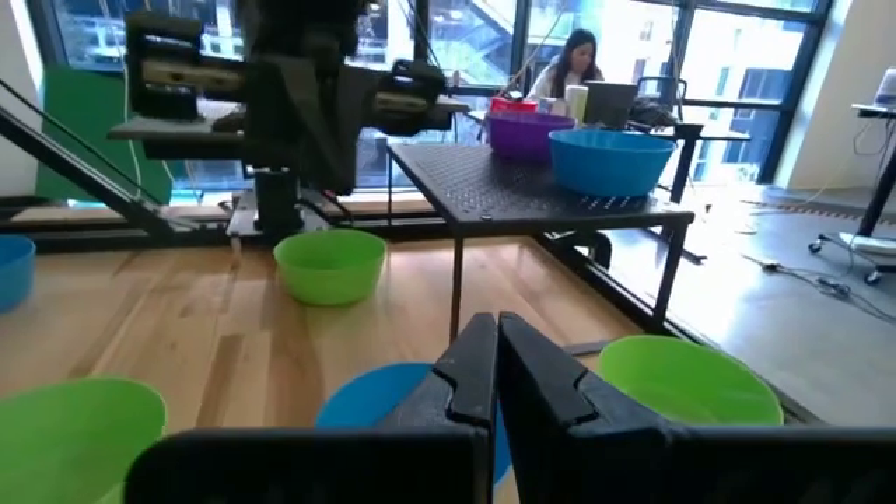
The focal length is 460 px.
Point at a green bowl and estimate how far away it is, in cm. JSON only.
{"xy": [343, 249], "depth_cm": 55.2}
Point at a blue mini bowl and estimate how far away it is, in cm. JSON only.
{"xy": [374, 392], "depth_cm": 31.1}
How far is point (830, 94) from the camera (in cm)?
428.3
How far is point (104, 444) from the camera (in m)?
0.283
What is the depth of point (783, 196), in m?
4.555
